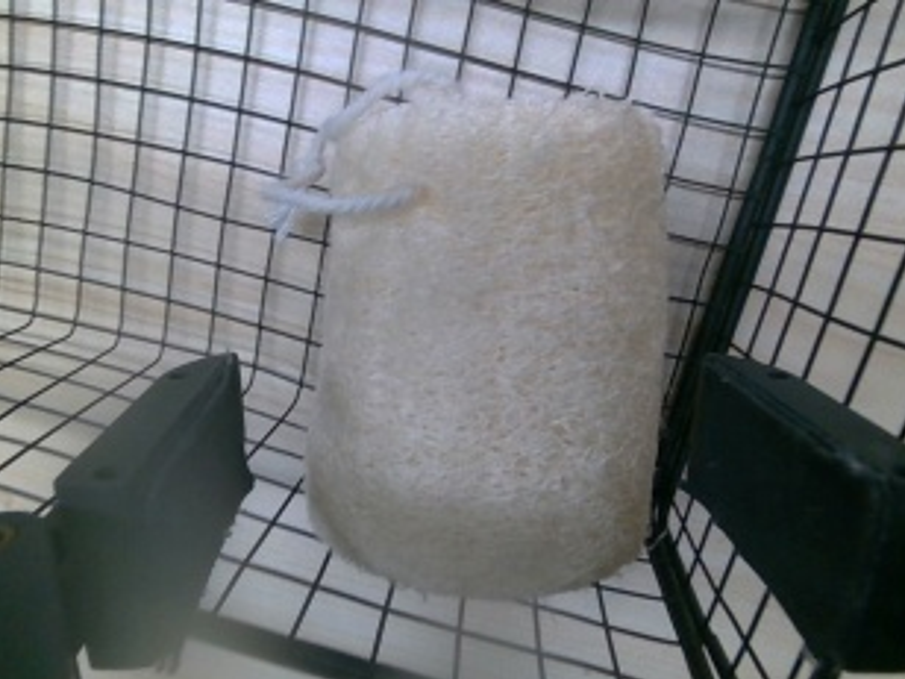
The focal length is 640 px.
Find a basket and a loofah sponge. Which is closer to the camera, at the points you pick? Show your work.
Basket: at (42, 145), depth ≈ 17.0 cm
Loofah sponge: at (483, 433), depth ≈ 9.8 cm
Depths: 9.8 < 17.0
Closer: loofah sponge
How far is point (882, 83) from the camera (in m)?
0.133
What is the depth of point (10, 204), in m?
0.176
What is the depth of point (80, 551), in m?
0.064
